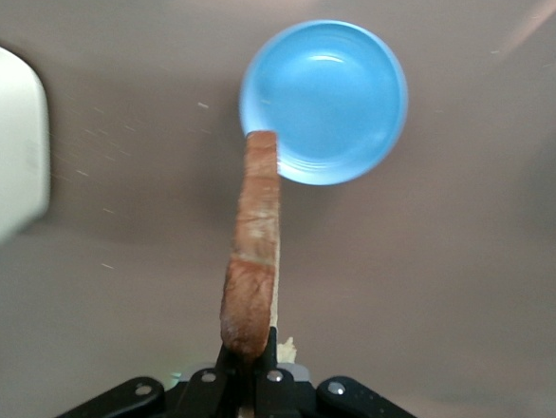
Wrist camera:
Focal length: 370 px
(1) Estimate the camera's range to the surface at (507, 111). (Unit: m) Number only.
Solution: 0.481
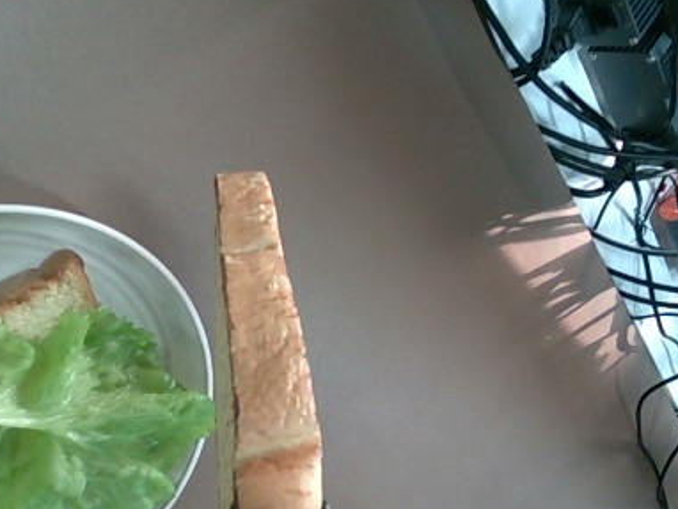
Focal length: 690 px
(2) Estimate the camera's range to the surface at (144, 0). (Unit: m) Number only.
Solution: 0.312
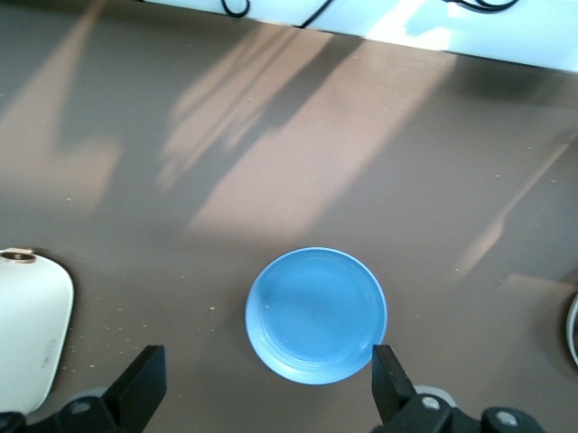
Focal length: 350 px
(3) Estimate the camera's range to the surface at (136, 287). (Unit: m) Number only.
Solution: 0.508
